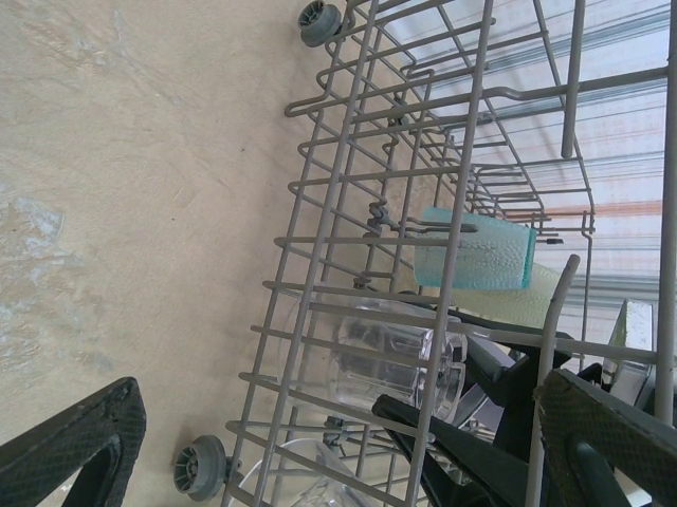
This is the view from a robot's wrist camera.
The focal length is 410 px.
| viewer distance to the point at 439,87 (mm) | 555 |
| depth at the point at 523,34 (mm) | 457 |
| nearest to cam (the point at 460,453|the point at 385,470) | point at 460,453 |
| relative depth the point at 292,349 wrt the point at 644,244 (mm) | -519 |
